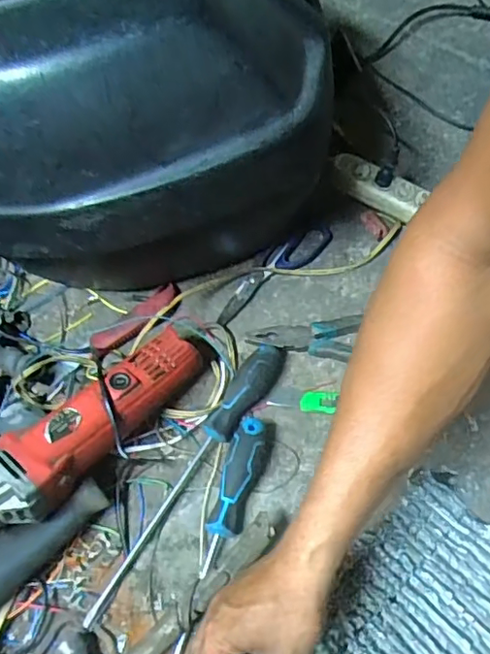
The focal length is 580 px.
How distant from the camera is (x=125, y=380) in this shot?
1.828ft

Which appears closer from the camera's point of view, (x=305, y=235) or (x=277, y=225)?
(x=277, y=225)

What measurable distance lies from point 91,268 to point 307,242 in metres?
0.256

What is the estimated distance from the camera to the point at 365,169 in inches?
27.26

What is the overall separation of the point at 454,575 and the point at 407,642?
73 millimetres

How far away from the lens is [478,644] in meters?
0.448

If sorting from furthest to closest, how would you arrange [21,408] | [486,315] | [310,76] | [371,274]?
[371,274] > [21,408] > [310,76] > [486,315]

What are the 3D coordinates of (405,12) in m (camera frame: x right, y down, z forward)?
(0.253, -0.489, 0.923)

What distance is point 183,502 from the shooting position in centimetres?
56.4

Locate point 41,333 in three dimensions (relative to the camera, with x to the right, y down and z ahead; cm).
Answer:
(-22.6, 0.9, 67.6)

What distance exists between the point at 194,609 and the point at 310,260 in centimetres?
40.9

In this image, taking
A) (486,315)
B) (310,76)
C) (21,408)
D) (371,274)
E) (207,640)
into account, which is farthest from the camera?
(371,274)

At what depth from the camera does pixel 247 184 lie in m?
0.527

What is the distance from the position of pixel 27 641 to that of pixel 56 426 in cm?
19.2

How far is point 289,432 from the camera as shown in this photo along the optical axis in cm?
59.0

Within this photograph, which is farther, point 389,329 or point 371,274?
point 371,274

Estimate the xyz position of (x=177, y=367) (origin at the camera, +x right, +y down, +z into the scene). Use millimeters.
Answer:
(-66, 42, 588)

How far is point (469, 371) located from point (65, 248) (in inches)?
14.26

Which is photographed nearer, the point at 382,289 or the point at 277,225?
the point at 382,289

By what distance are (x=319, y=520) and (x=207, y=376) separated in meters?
0.280

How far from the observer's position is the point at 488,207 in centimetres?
30.2

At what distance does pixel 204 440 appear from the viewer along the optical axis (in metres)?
0.595

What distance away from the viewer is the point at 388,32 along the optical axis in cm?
89.5
